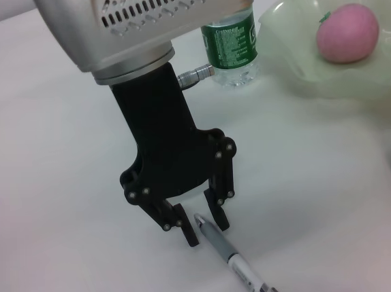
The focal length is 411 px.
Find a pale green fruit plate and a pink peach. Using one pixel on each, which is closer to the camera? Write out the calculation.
Pale green fruit plate: pixel (295, 54), depth: about 49.2 cm
Pink peach: pixel (348, 32), depth: about 43.5 cm
Comparison: 43.5 < 49.2
Answer: pink peach
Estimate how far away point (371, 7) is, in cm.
49.9
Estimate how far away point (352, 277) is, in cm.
29.3
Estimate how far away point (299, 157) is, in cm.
38.4
